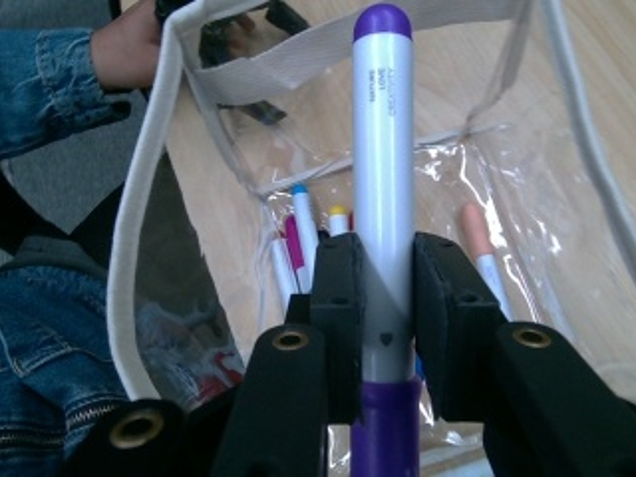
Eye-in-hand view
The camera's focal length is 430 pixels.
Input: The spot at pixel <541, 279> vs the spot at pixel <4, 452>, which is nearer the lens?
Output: The spot at pixel <4, 452>
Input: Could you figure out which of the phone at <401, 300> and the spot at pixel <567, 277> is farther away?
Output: I'd need a view that shows the phone, and this one doesn't.
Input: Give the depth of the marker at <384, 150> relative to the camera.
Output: ~113 mm
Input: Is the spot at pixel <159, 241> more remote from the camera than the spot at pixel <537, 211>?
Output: Yes
